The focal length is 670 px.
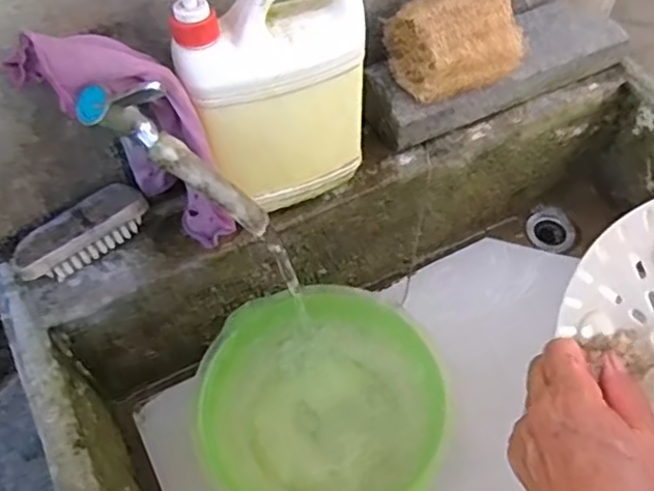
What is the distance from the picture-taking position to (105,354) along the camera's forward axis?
63.6cm

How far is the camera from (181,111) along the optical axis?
19.07 inches

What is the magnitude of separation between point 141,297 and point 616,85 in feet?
1.836

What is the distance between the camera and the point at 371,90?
0.675m

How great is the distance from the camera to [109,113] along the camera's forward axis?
0.444 metres

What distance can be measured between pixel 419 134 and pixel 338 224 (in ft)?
0.397

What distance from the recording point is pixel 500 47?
0.627 m

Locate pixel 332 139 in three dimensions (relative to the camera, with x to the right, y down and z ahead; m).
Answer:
(0.005, -0.093, 0.583)

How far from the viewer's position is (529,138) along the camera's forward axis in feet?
2.388

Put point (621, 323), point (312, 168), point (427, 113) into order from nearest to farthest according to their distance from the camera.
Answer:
point (621, 323), point (312, 168), point (427, 113)

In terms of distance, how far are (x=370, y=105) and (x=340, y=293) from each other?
0.638 ft

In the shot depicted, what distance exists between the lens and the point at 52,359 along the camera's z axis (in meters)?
0.555

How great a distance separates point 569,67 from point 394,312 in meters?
0.322

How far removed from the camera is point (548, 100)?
2.378 feet

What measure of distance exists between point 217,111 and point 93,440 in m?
0.287

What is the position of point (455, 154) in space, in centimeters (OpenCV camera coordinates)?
(13.3, -9.4, 69.1)

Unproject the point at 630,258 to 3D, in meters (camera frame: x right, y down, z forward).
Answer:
(0.214, 0.009, 0.466)

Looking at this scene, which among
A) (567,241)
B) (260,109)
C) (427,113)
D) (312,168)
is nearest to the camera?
(260,109)

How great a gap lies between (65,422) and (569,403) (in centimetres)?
37.4

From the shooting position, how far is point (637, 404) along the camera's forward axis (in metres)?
0.388

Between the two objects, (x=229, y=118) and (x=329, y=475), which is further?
(x=329, y=475)

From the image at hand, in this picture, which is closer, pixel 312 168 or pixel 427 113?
pixel 312 168

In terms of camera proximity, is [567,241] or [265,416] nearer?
[265,416]
